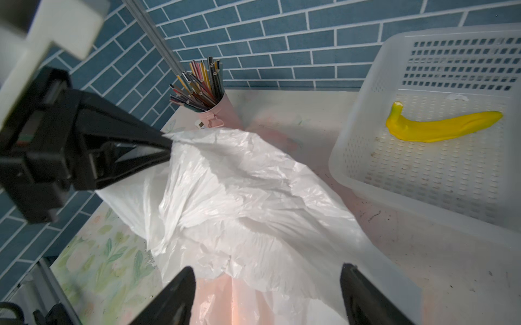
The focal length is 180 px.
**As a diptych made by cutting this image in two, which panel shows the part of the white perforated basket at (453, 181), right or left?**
right

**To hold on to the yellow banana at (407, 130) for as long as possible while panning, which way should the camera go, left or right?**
right

